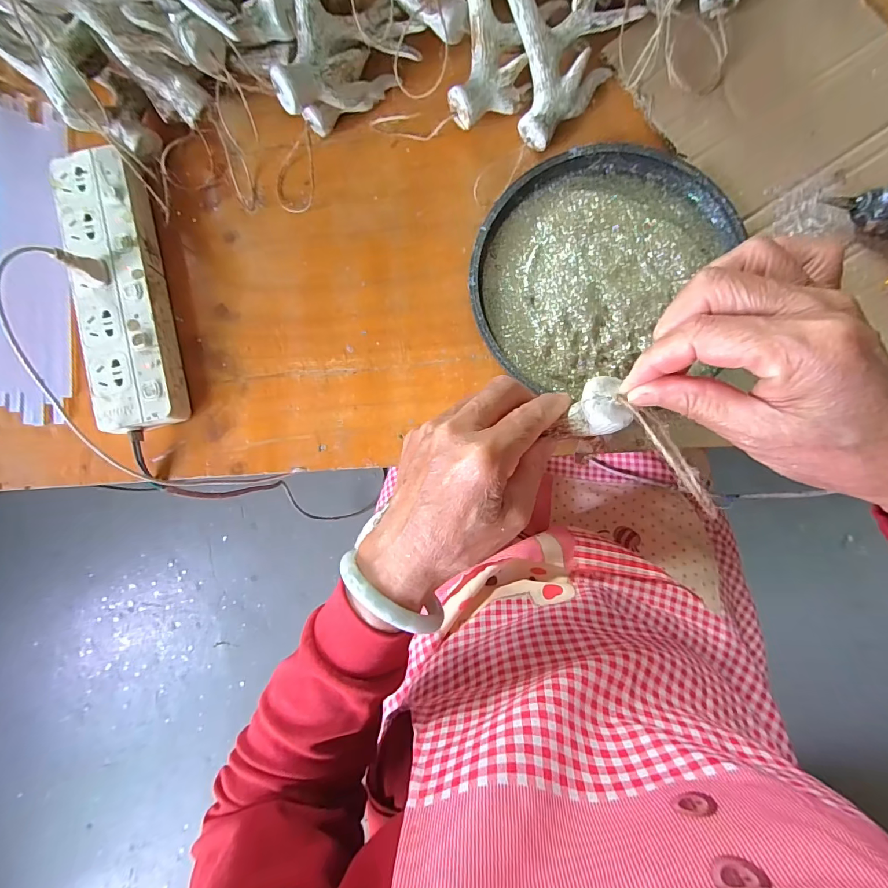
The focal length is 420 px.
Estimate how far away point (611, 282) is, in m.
0.351
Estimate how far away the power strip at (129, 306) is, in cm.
37.8
